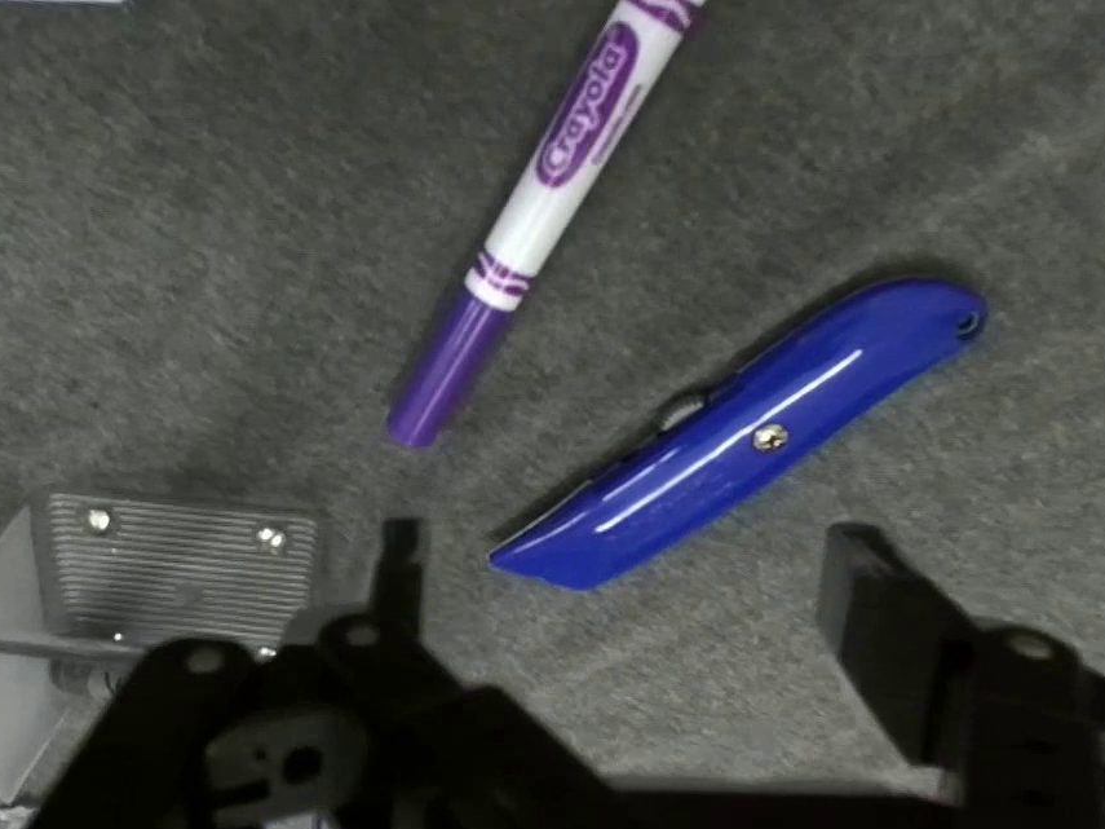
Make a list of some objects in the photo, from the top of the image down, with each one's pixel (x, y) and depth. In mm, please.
1. purple marker: [639, 39]; 199 mm
2. blue utility knife: [712, 454]; 250 mm

